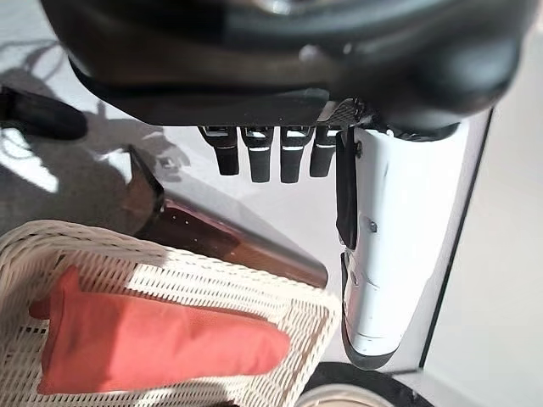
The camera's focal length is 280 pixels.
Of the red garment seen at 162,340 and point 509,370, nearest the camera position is the red garment seen at 162,340.
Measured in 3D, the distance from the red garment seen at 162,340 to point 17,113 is 457 mm.
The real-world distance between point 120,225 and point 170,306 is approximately 362 mm.
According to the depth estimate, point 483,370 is 1212 mm from the camera.
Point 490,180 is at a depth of 1322 mm.
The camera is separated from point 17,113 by 441 mm.
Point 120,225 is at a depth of 559 mm.
